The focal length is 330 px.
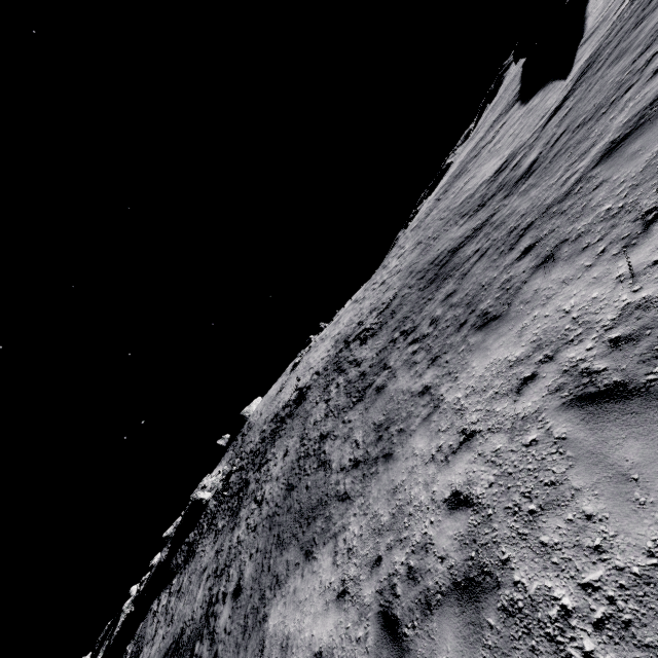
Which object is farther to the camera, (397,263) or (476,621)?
(397,263)

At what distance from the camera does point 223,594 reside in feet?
49.9

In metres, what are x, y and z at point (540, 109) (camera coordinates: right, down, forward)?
(10.11, -10.51, 15.75)

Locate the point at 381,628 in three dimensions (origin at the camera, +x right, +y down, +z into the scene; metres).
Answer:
(0.76, 4.28, 4.70)

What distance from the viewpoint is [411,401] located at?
9109mm

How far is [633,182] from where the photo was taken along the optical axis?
5.23 metres

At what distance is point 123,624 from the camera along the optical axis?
1650 inches

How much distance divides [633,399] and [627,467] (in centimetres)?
68

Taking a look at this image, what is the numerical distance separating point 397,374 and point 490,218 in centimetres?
710

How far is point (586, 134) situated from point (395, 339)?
9.24 m

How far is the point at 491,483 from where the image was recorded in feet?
13.8

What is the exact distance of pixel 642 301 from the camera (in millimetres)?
3699

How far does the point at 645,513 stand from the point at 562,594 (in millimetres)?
940

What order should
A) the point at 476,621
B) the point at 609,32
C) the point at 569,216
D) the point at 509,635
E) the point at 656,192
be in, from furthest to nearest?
the point at 609,32 → the point at 569,216 → the point at 656,192 → the point at 476,621 → the point at 509,635

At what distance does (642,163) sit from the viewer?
209 inches

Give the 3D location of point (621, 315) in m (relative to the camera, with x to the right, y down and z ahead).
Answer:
(3.44, -0.16, 3.87)

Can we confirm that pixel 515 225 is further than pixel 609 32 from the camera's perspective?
No

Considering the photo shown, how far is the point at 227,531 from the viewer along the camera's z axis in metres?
23.8

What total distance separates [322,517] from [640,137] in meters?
11.8

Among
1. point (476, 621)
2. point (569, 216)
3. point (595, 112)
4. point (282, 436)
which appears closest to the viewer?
point (476, 621)

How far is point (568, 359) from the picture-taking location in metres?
4.27

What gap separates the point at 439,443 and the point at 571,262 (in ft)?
12.9

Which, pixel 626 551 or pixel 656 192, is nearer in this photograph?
pixel 626 551
